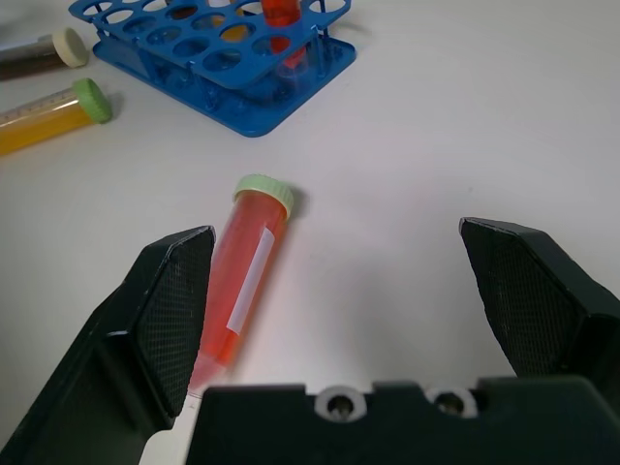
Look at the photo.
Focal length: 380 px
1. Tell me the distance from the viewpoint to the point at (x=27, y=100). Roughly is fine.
Looks like 35 centimetres.
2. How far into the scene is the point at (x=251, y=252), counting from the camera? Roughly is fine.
20 centimetres from the camera.
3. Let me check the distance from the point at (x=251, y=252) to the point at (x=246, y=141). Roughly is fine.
11 centimetres
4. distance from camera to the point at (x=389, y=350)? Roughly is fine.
I'd estimate 18 centimetres.
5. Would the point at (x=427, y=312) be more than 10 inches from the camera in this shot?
no
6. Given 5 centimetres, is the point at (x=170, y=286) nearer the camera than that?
no
